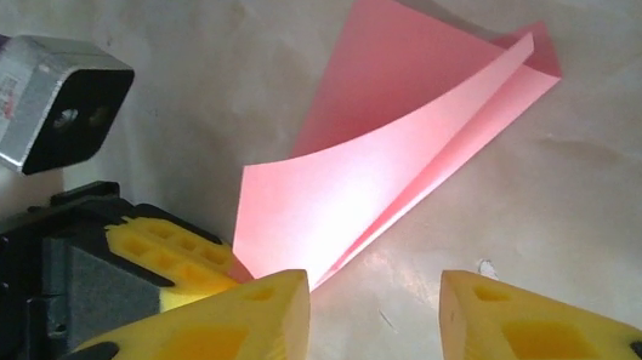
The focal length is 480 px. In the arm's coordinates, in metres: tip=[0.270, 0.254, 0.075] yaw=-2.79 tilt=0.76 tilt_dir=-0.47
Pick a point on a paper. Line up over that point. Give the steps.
Paper: pixel (414, 93)
Going straight down, the gripper lands at: (487, 241)
Gap right in the picture ≈ -0.023 m
Gap up in the picture ≈ 0.048 m
Picture right, in the arm's axes = (cos(yaw), sin(yaw)) = (cos(-2.79), sin(-2.79)) = (-0.939, -0.344)
Picture up, in the arm's axes = (-sin(yaw), cos(yaw)) = (0.344, -0.939)
Move = gap right × picture right + gap up × picture up = -0.023 × (-0.939, -0.344) + 0.048 × (0.344, -0.939) = (0.038, -0.037) m
Target = tip + move = (0.270, 0.254) + (0.038, -0.037) = (0.308, 0.217) m
Length of the move = √(0.038² + (-0.037)²) = 0.053 m
Lined up to begin with (within 0.02 m)? 0.053 ≥ 0.02, so no
